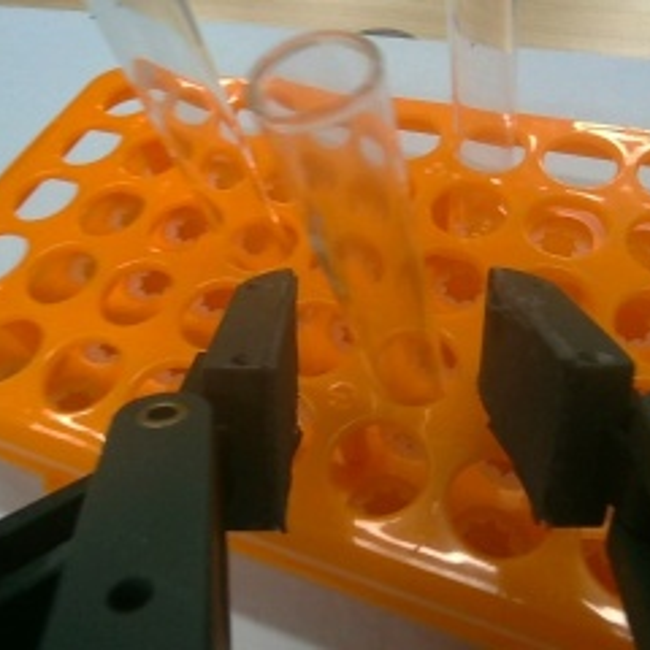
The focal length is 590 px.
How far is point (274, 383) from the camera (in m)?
0.075
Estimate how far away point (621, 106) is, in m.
0.230
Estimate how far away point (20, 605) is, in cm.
6.0
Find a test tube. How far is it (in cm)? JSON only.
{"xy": [483, 44], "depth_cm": 12.7}
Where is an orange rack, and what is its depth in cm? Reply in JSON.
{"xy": [47, 318], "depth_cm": 13.7}
